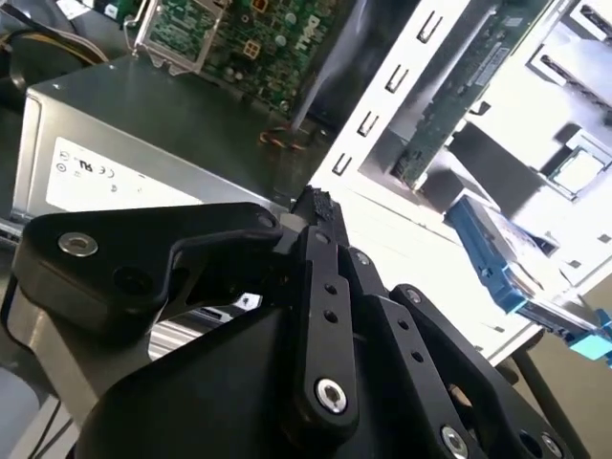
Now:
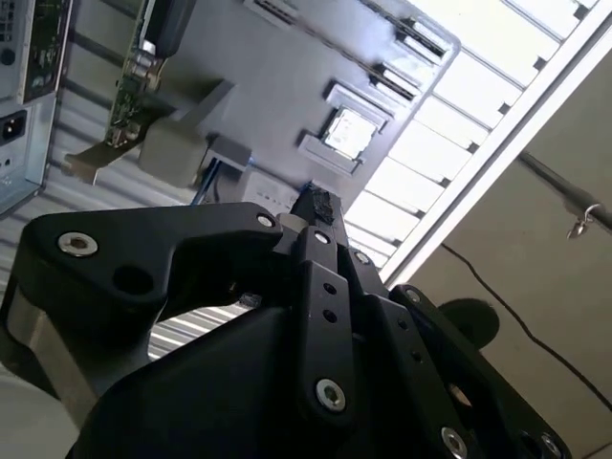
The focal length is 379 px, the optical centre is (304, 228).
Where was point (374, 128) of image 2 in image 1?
[602, 166]
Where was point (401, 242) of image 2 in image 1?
[580, 264]
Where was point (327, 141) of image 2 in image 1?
[555, 178]
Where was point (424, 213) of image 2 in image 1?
[610, 239]
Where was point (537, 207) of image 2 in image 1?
hidden
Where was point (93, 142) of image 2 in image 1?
hidden
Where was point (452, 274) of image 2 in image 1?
hidden
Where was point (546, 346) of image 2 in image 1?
hidden
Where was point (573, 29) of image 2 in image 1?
out of view
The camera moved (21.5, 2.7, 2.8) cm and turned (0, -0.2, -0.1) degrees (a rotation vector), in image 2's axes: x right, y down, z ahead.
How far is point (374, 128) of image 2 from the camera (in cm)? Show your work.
Match in image 1: (602, 166)
Lens distortion: small
Corrected for the turn = (602, 166) rotated by (0, 0.2, 0.1) degrees = (604, 166)
Parallax in x = 604 − 374 = 230 px
Pixels from centre = 604 − 304 = 300 px
Depth = (focal length × move right − pixels from centre × move ahead) / parallax = (379 × 21.5 − 300 × 2.8) / 230 = (8148.5 − 840) / 230 = 7308.5 / 230 = 31.8 cm
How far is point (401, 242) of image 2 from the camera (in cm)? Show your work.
Match in image 1: (580, 264)
Lens distortion: small
Corrected for the turn = (580, 264) rotated by (0, 0.2, 0.1) degrees = (582, 265)
Parallax in x = 582 − 401 = 181 px
Pixels from centre = 582 − 304 = 278 px
Depth = (focal length × move right − pixels from centre × move ahead) / parallax = (379 × 21.5 − 278 × 2.8) / 181 = (8148.5 − 778.4) / 181 = 7370.1 / 181 = 40.7 cm
